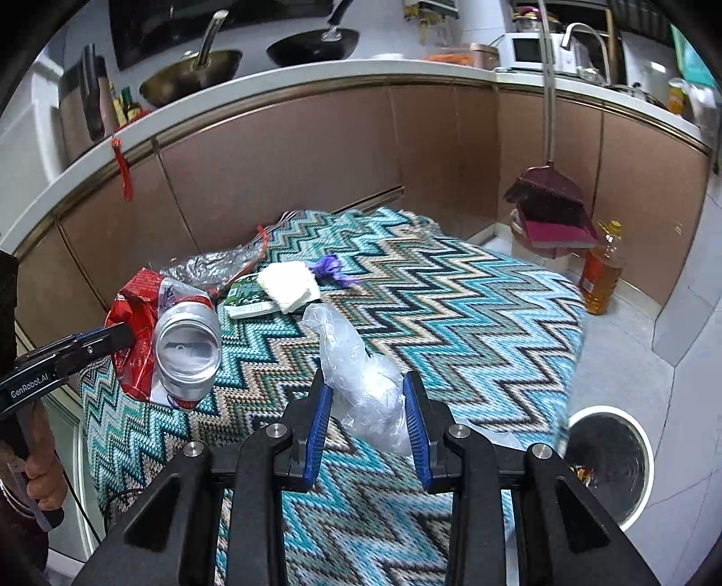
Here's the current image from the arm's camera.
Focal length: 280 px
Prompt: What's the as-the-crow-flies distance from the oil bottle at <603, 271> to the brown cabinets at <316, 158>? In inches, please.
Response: 37.7

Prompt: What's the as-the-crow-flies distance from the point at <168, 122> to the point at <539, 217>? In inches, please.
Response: 39.9

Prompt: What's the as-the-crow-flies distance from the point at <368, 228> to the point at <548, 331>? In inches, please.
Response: 12.3

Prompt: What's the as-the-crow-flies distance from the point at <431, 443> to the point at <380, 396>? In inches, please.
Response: 1.2

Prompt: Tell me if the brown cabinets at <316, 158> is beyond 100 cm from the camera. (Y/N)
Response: N

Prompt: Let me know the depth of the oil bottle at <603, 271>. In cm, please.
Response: 69.4

